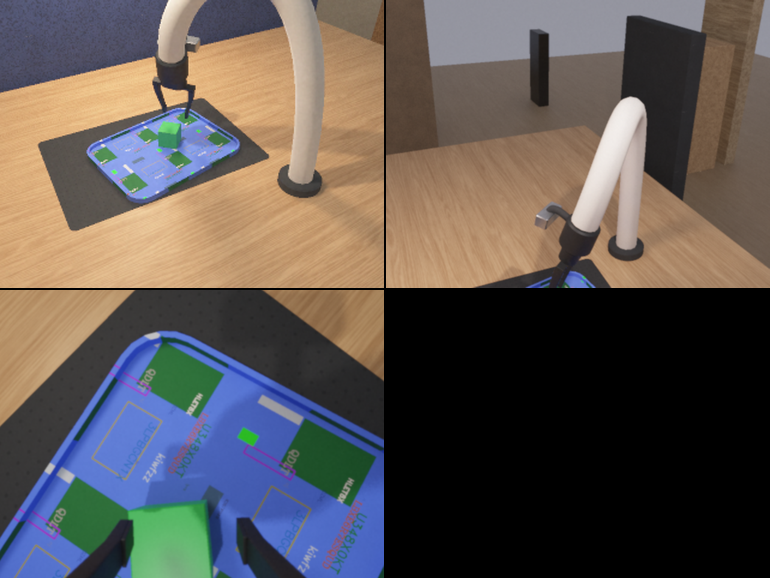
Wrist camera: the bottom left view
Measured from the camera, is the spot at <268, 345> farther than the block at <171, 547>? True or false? true
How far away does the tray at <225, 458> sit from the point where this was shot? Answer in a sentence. That's 22.7 cm.
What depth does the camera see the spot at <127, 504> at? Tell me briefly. 22.7 cm, roughly.
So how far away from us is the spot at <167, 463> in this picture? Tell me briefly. Maybe 22.9 cm.
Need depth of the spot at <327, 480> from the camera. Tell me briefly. About 21.9 cm.
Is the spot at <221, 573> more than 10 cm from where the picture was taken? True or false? true
